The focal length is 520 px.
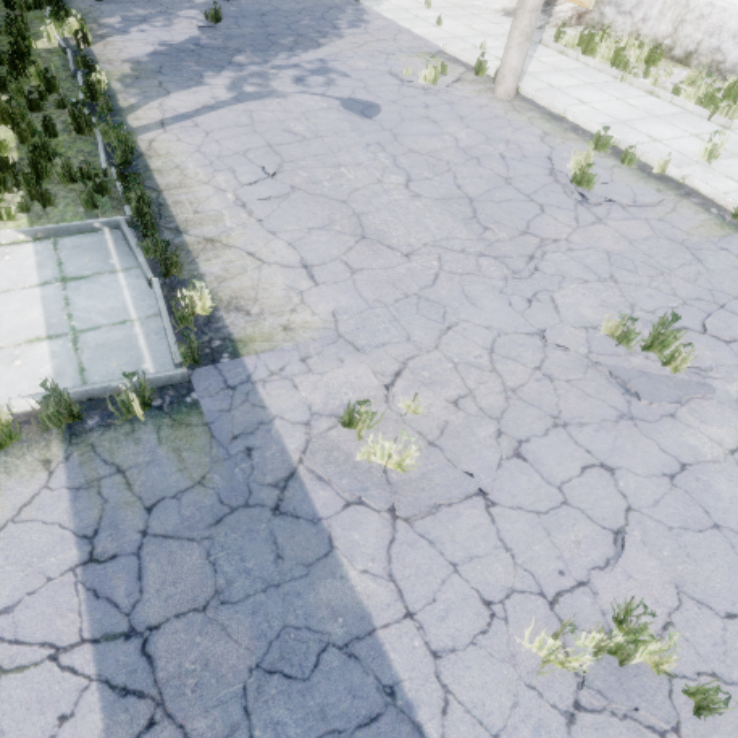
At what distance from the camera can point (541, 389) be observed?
5.65 metres

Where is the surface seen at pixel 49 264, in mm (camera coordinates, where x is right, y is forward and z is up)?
(-3978, 6144, 1289)

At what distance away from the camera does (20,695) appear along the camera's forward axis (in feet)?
9.70

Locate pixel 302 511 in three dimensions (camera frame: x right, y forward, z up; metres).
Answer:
(-0.57, 4.22, -1.21)

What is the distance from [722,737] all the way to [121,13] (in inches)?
720

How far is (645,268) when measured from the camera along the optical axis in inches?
301

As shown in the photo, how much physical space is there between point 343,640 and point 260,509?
123 centimetres

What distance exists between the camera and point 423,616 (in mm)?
3747

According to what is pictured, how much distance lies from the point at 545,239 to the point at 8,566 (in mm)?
7544

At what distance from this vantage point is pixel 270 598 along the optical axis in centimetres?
366

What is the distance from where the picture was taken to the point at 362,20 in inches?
618

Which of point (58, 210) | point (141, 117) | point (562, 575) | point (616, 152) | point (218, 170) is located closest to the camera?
point (562, 575)

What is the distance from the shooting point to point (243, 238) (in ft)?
23.1

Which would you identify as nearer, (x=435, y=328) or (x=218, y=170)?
(x=435, y=328)

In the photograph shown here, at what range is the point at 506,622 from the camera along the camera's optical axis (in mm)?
3809

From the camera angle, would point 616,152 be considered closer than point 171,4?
Yes

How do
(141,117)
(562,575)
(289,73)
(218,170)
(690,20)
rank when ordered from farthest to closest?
(690,20), (289,73), (141,117), (218,170), (562,575)

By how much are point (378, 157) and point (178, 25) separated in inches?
340

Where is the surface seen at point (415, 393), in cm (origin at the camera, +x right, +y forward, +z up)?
(41, 491, -25)

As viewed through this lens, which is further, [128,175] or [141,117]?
[141,117]

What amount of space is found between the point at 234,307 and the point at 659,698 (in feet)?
17.1

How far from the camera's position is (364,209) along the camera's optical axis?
26.2 ft

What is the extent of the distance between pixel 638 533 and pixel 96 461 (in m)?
4.71
